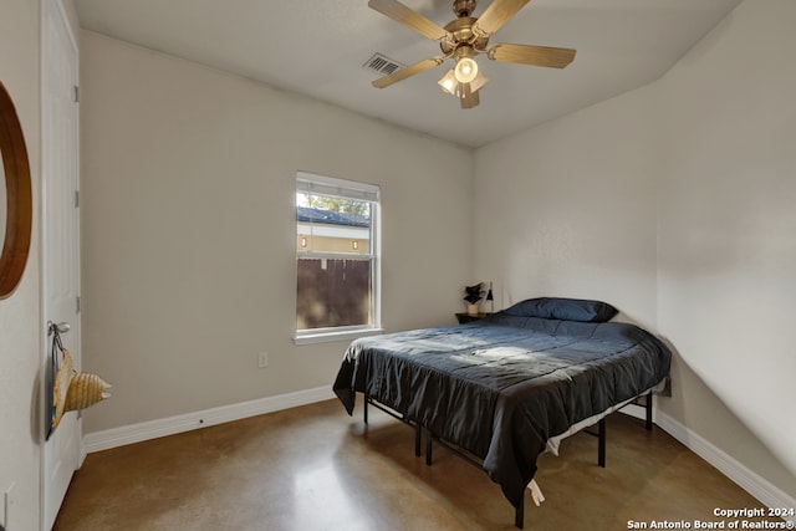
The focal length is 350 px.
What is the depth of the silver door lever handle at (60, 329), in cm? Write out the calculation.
Endpoints: (47, 328), (70, 328)
Real size ~ 10.6 cm
Apparent size = 70 - 47 = 23 px
Depth = focal length * real size / apparent size = 350 * 10.6 / 23 = 161.3 cm
